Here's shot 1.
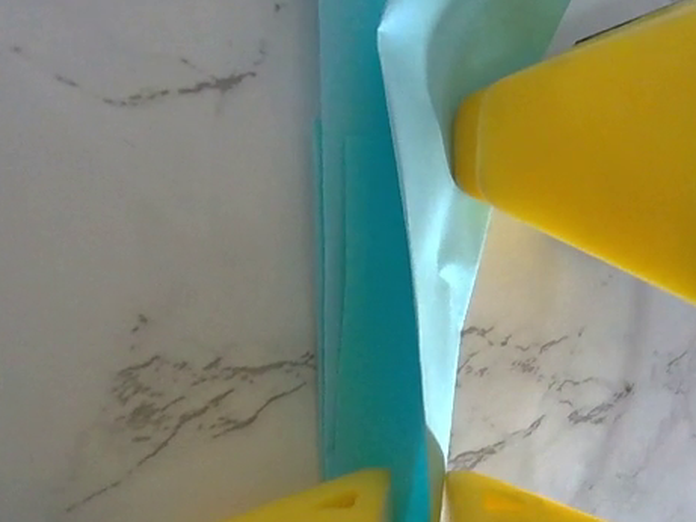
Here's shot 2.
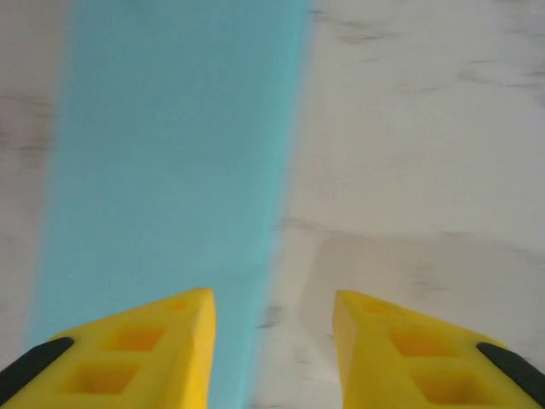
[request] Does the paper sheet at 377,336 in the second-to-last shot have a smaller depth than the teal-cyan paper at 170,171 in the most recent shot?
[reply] yes
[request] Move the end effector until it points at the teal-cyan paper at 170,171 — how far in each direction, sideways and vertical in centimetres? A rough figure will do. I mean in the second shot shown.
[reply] left: 4 centimetres and up: 2 centimetres
